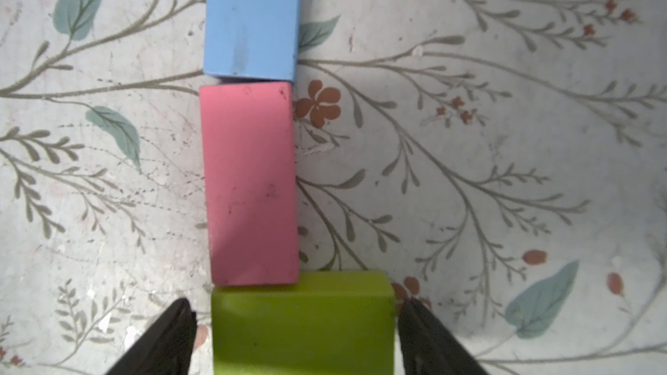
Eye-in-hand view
### Do you know how wide the pink block seen at (250, 184) is, in m?
0.029

### How long is the pink block seen at (250, 184) at its longest point, in m?
0.060

### From where this photo was taken, how far away is the lime green block seen at (302, 327), in m?
0.097

